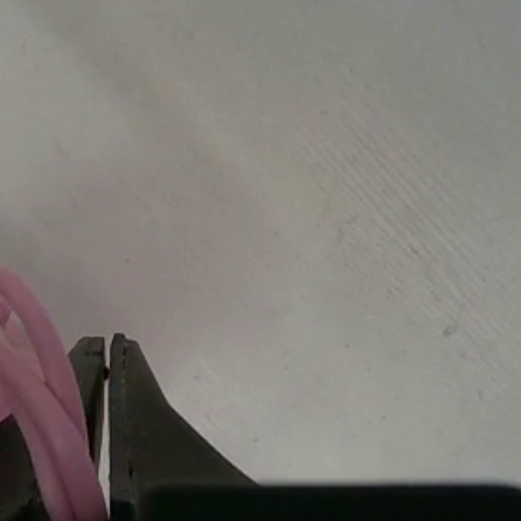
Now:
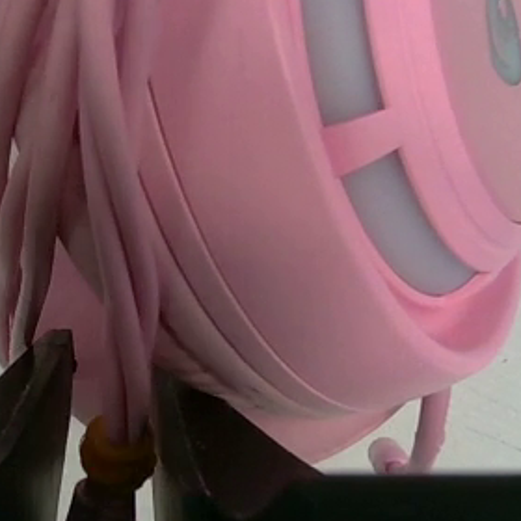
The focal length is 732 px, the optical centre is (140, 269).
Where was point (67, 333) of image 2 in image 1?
moved
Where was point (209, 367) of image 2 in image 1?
moved
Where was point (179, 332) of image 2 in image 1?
moved
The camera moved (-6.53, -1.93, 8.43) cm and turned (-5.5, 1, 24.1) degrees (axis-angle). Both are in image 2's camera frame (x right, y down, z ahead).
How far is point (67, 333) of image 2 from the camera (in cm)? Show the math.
Same point in image 1: it moved, so can't triangulate
Depth ≈ 14.0 cm
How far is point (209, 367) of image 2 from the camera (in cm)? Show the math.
Same point in image 1: it moved, so can't triangulate
Depth ≈ 12.0 cm
